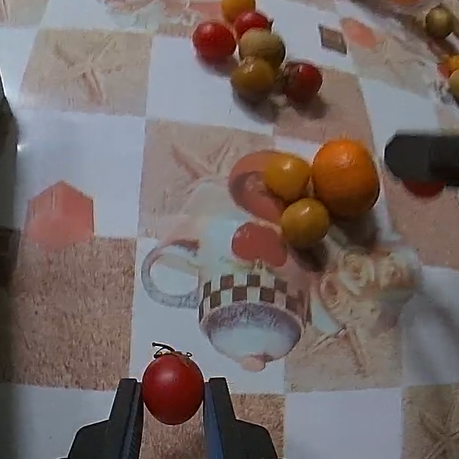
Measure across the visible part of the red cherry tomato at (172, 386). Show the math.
Physical size: about 2.2 cm
Opposite edges: (160, 422), (184, 352)
Size in the image = sqrt((184 - 160)^2 + (422 - 352)^2) = 74 px
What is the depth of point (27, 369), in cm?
15.6
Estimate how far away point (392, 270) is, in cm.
19.3
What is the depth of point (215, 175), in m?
0.190
